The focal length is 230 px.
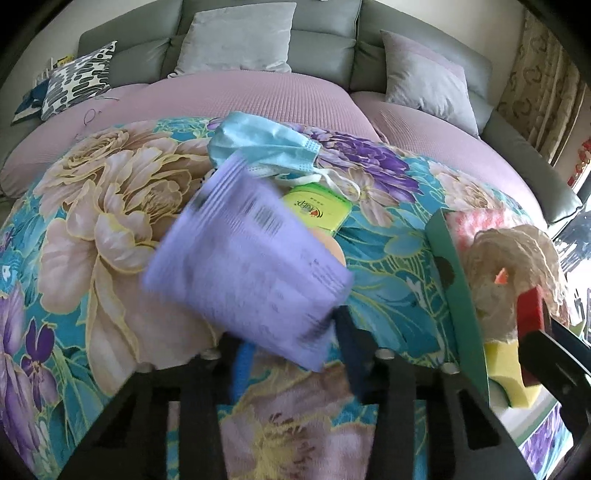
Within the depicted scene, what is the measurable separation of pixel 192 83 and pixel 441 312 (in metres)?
0.660

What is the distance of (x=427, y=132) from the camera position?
427 mm

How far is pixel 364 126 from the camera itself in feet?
1.266

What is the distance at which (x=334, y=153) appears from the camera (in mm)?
256

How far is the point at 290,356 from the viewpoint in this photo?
0.103 metres

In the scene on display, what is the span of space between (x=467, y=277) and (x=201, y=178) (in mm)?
244

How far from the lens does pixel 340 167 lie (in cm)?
23.7

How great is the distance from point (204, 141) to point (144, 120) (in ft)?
0.636

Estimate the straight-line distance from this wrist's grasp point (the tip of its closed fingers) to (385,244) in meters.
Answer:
0.100

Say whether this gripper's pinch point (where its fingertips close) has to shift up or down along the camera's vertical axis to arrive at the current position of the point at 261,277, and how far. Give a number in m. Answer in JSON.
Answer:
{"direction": "up", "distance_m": 0.026}

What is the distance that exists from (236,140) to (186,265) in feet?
0.377

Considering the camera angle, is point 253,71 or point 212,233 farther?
point 253,71

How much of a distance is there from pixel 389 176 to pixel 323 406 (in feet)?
0.813

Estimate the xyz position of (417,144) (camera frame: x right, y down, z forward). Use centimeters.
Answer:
(25.8, -22.9, 38.5)

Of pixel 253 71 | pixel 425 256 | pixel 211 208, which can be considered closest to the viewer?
pixel 211 208

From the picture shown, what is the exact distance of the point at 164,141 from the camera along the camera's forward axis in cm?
22.8

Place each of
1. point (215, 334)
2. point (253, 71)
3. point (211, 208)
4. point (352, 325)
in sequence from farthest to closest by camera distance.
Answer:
point (253, 71), point (215, 334), point (352, 325), point (211, 208)

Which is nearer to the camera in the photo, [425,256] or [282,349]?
[282,349]

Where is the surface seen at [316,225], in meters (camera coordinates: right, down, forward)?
(0.015, -0.019, 0.151)

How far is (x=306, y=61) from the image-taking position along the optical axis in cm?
60.3

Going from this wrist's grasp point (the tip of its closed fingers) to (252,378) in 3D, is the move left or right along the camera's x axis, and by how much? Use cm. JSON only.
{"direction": "left", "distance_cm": 2.3}

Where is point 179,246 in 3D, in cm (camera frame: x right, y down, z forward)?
(-4.0, -0.3, 7.3)

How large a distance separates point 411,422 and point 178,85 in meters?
0.686

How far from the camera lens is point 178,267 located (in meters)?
0.073

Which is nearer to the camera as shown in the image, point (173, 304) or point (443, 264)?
point (173, 304)

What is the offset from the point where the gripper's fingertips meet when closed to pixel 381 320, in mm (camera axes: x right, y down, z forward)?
(59, 10, 9)

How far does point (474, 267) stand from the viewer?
133 millimetres
